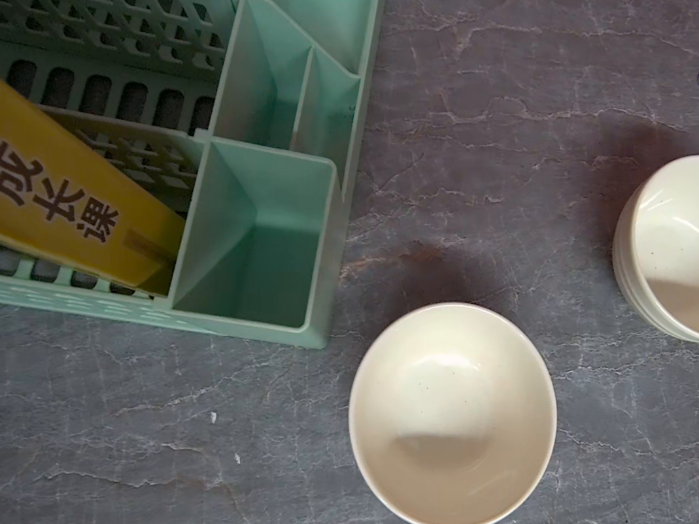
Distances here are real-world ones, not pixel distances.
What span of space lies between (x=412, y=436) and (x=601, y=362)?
0.480 ft

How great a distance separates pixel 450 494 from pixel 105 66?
1.153 ft

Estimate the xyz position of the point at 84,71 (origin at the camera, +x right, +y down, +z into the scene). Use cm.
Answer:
(-17.2, -11.9, 35.7)

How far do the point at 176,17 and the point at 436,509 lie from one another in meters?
0.302

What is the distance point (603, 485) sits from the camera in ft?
0.866

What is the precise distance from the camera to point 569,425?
27.7 cm

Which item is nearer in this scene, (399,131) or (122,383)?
(122,383)

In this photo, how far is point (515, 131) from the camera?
0.333 meters

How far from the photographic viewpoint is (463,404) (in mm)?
277

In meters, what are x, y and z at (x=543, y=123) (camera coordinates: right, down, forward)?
(0.154, -0.102, 0.333)

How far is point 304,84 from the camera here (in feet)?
0.909

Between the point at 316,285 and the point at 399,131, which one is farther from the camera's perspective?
the point at 399,131

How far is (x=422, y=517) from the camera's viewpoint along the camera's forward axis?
8.63 inches

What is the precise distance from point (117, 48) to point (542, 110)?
0.982ft

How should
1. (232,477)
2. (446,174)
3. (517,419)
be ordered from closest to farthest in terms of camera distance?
(517,419) → (232,477) → (446,174)

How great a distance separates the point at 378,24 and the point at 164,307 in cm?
23.3

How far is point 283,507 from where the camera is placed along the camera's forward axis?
28.0cm

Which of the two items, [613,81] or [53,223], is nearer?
[53,223]

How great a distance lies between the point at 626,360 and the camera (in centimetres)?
28.4

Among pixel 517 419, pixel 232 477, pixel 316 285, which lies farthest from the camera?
pixel 232 477

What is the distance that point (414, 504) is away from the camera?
0.227 meters

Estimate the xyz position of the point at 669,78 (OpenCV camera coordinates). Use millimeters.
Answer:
(268, -146, 336)

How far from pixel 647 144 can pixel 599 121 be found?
0.143ft
